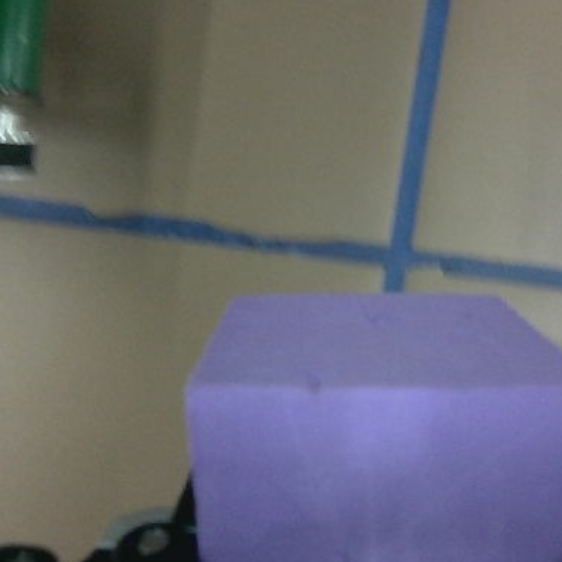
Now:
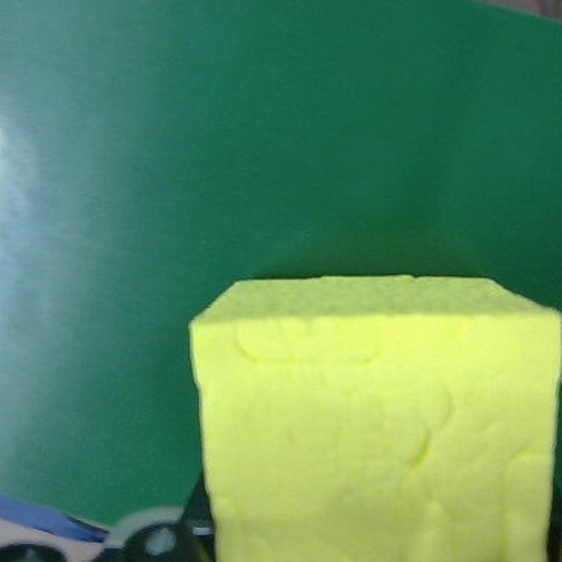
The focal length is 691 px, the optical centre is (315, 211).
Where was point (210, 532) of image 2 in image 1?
on the gripper
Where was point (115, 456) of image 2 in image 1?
out of view
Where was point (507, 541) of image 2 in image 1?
moved
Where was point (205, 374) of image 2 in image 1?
moved
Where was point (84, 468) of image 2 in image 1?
out of view
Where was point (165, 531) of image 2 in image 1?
on the gripper
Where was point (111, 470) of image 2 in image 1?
out of view
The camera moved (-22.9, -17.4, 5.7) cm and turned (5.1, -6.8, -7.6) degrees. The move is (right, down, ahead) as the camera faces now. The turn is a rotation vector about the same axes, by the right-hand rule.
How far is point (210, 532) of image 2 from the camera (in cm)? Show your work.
In image 1: it moves with the camera, so can't triangulate
Depth ≈ 11.5 cm
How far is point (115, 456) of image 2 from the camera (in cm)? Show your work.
In image 1: out of view, so can't triangulate
Depth ≈ 17.2 cm
